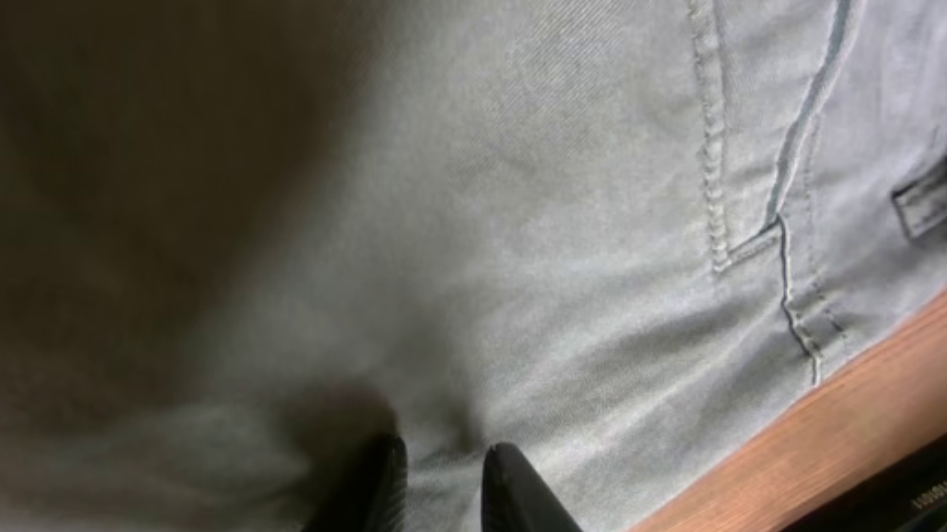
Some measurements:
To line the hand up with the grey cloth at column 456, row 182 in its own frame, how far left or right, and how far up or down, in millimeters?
Right by 2 mm; up by 36 mm.

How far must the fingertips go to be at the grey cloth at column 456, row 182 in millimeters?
49 mm.

